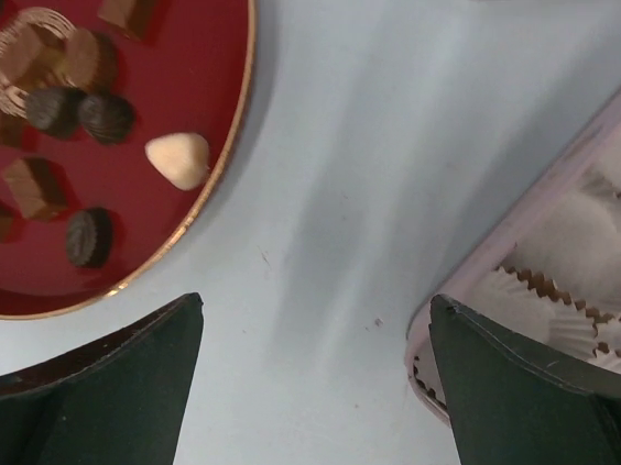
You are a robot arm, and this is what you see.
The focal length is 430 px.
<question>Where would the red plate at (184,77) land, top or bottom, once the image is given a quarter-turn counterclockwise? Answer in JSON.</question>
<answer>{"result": "bottom"}</answer>
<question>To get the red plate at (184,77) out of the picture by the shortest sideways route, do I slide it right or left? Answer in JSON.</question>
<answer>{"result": "left"}</answer>
